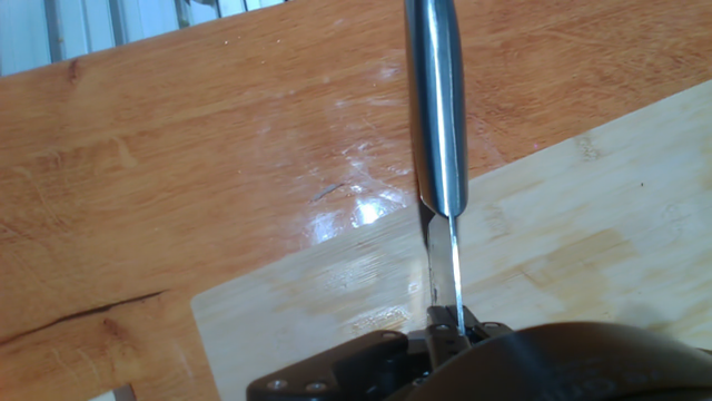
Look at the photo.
Q: Estimate, in the real 3D scene, the distance from pixel (579, 319) to pixel (246, 23). Use centimetres. Answer in JSON.
A: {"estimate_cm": 27.1}
Q: Tell me the distance from the viewpoint to pixel (62, 275). Use centimetres. Answer in JSON.
A: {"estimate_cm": 30.9}
Q: Let me check the distance from pixel (266, 175) to pixel (661, 75). Use centimetres. Answer in JSON.
A: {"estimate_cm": 24.9}
Q: Say the depth of pixel (246, 23). Use centimetres. Answer in JSON.
A: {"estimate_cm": 33.4}
Q: I want to know how far pixel (266, 175) is from the camera. Use centimetres. Answer in JSON.
A: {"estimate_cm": 31.3}
Q: What's the depth of pixel (525, 236) in this frame, in centimetres? Answer in JSON.
A: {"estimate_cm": 27.8}
Q: I want to know how far pixel (348, 211) is from the camera. Use centimetres. Answer in JSON.
A: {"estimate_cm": 30.5}
Q: Compute the depth of pixel (661, 75) in camera coordinates. Use centimetres. Answer in JSON.
A: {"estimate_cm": 30.7}
